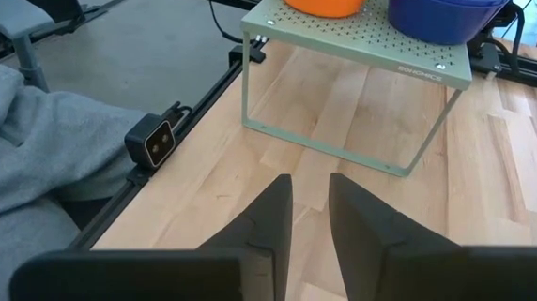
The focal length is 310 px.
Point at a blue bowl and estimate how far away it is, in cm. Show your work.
Location: (439, 22)
Endpoints: (389, 5), (482, 26)
Size in pixels = sqrt((482 - 389)^2 + (26 - 5)^2) = 95 px
Real size ≈ 9.5 cm
Distance from the camera = focal length * real size / size in pixels = 310 * 9.5 / 95 = 31.0 cm
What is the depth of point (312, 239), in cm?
32.1
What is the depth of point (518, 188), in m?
0.40
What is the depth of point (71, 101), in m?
0.66
